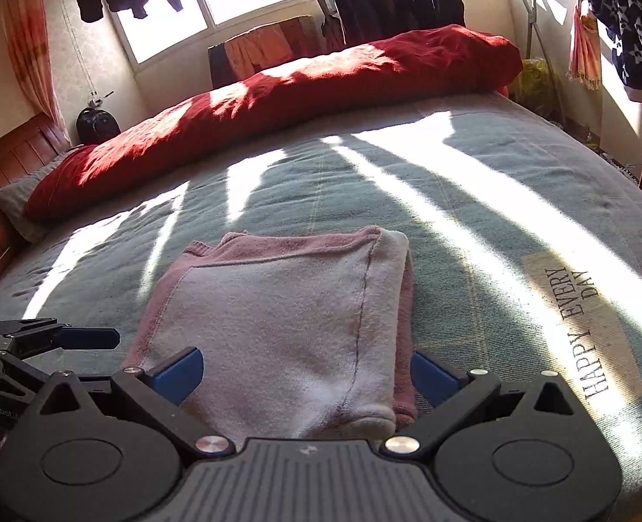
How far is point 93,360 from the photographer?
0.997 ft

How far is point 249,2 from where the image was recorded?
6.110 ft

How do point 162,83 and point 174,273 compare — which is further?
point 162,83

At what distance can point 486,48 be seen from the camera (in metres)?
0.62

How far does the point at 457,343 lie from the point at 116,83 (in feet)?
9.41

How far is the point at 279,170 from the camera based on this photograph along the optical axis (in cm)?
55.0

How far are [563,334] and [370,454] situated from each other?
0.22m

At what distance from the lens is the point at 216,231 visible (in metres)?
0.43

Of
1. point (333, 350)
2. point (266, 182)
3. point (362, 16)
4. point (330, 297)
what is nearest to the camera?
point (333, 350)

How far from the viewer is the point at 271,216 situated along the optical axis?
0.42m

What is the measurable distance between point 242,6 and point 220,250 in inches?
101.09

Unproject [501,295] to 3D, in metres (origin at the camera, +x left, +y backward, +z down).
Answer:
(-0.147, -0.233, 0.026)

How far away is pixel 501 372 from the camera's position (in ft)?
0.61

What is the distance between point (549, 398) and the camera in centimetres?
6.9

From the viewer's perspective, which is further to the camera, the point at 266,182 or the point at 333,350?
the point at 266,182

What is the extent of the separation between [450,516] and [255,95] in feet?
2.87

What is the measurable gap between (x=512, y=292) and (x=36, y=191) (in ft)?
5.35

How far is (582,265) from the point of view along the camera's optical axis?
0.22 meters

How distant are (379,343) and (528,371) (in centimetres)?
11.5

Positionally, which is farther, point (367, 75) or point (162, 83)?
point (162, 83)

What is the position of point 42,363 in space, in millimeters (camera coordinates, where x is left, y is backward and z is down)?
(412, -325, 147)

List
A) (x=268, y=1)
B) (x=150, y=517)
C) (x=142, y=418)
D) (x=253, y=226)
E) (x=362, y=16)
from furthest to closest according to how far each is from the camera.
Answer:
1. (x=268, y=1)
2. (x=362, y=16)
3. (x=253, y=226)
4. (x=142, y=418)
5. (x=150, y=517)

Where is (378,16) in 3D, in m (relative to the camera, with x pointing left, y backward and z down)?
(-0.290, -1.216, -1.189)
